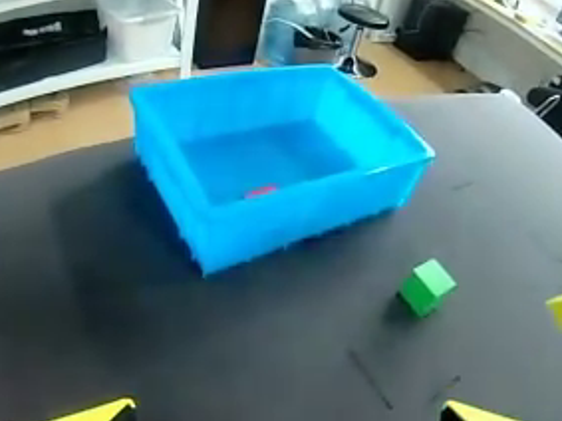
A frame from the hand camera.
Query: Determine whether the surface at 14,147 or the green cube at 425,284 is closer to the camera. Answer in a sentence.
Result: From the camera's viewpoint, the closer of the surface at 14,147 and the green cube at 425,284 is the green cube at 425,284.
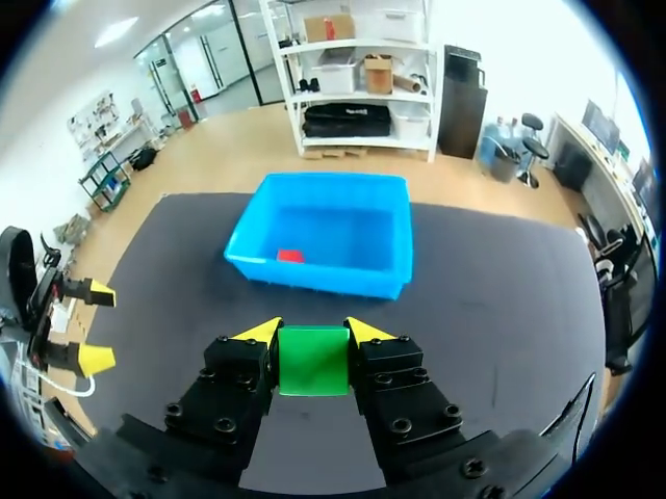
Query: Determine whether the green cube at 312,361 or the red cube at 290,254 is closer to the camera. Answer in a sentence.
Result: From the camera's viewpoint, the closer of the green cube at 312,361 and the red cube at 290,254 is the green cube.
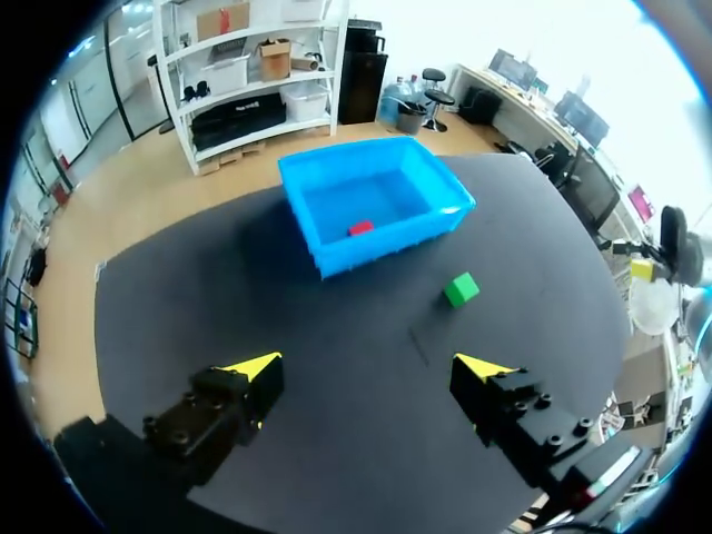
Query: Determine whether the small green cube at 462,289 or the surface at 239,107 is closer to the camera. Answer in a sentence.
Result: From the camera's viewpoint, the closer of the small green cube at 462,289 and the surface at 239,107 is the small green cube at 462,289.
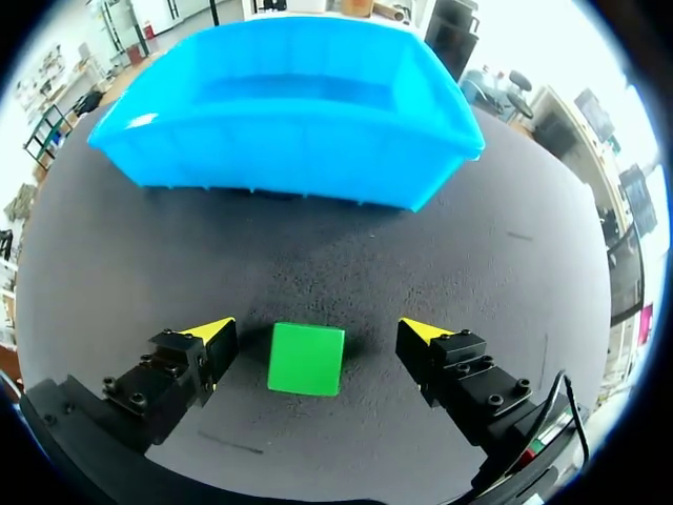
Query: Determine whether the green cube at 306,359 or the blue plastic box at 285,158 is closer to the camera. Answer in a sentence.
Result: From the camera's viewpoint, the closer of the green cube at 306,359 and the blue plastic box at 285,158 is the green cube.
